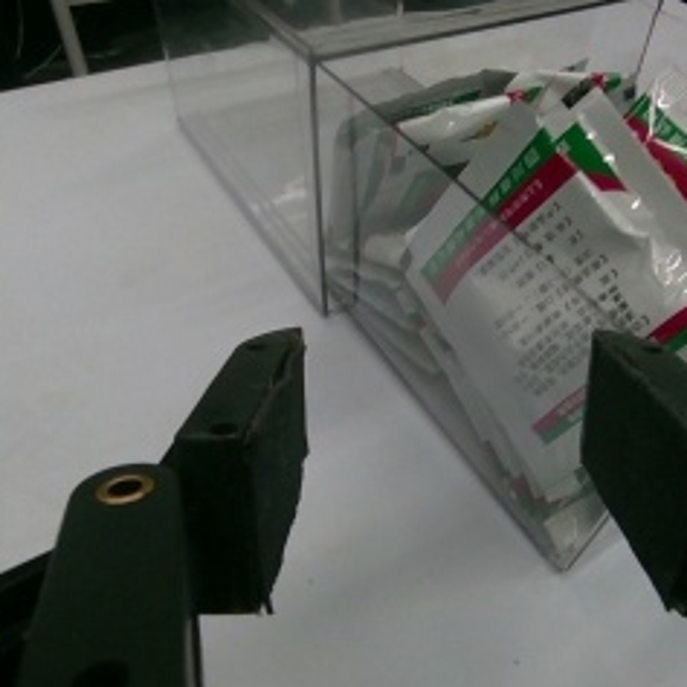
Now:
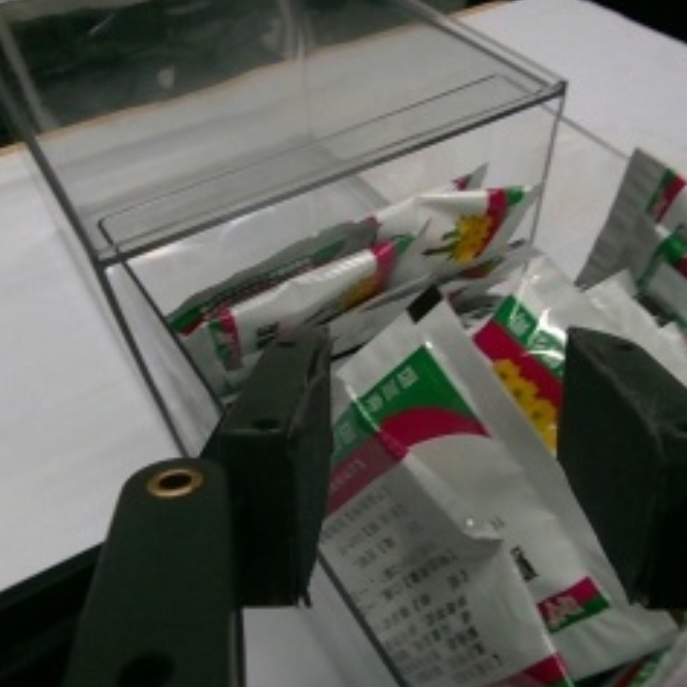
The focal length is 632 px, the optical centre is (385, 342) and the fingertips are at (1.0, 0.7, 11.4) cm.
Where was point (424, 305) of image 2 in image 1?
[576, 95]
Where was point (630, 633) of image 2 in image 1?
out of view
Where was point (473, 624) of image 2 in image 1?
[624, 300]
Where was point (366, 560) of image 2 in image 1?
[523, 281]
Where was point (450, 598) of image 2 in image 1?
[602, 290]
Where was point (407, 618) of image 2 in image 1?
[559, 318]
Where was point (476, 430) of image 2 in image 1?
[617, 186]
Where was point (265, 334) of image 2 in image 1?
[421, 149]
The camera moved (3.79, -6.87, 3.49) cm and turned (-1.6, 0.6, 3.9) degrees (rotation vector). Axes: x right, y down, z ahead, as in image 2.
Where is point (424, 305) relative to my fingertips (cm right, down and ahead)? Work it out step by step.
In image 1: (576, 95)
Lens distortion: small
Without the rotation = (576, 95) rotated by (1.6, -0.6, -3.9) degrees = (553, 63)
Shift in y = 63 - 305 = -242 px
Pixels from centre = 63 - 342 = -279 px
Depth = (focal length * move down - pixels from centre * move ahead) / shift = (632 * (-6.87) - (-279) * 3.49) / (-242) = (-4341.84 - (-973.71)) / (-242) = -3368.13 / (-242) = 13.9 cm
Right of the camera = (x - centre x) * depth / focal length = (424 - 385) * 13.9 / 632 = 0.9 cm
Down from the camera = (y - centre y) * depth / focal length = (305 - 342) * 13.9 / 632 = -0.8 cm
From the fingertips = (right, down, depth) - fingertips = (0.9, -0.8, 13.9) - (1.0, 0.7, 11.4) = (-0.1, -1.5, 2.5) cm
Between the fingers? no
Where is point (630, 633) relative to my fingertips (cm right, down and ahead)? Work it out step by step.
In image 1: out of view, so can't triangulate
Depth by eye: about 12.1 cm
Right of the camera = (x - centre x) * depth / focal length = (630 - 385) * 12.1 / 632 = 4.7 cm
Down from the camera = (y - centre y) * depth / focal length = (633 - 342) * 12.1 / 632 = 5.6 cm
From the fingertips = (right, down, depth) - fingertips = (4.7, 5.6, 12.1) - (1.0, 0.7, 11.4) = (3.7, 4.9, 0.7) cm
Between the fingers? no
